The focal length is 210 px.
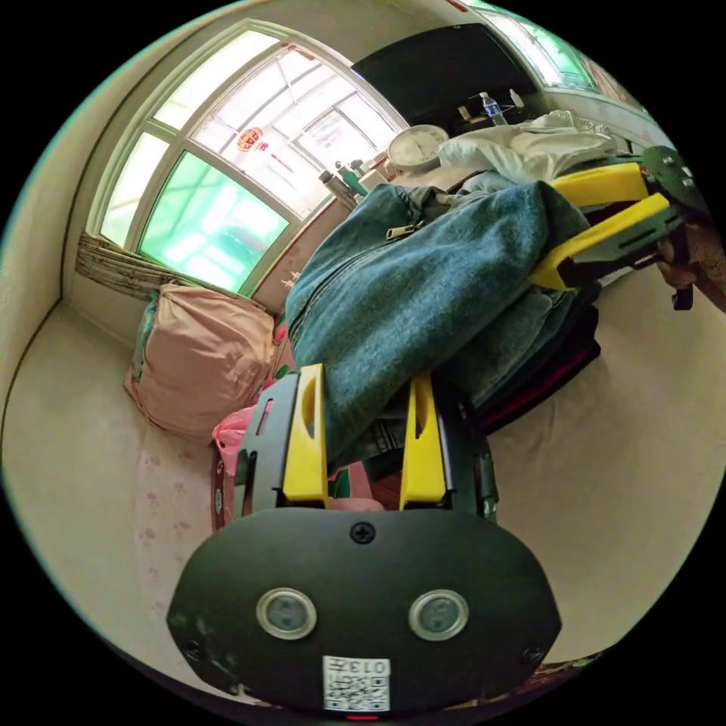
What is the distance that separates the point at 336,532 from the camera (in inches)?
1.80

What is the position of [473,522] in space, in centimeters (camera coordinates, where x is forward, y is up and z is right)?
(4.6, -4.3, 3.0)

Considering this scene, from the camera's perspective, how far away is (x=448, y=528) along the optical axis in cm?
4.6

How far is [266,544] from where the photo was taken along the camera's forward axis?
1.63 inches

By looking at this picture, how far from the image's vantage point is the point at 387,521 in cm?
4.9

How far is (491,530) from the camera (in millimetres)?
44

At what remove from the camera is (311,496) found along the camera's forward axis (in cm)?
6.2

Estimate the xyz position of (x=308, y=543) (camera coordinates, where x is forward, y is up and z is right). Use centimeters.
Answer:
(4.3, -4.5, -1.5)

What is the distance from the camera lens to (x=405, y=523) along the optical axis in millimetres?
48

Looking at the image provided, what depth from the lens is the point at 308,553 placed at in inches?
1.60

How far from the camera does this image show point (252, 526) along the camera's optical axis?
4.5cm
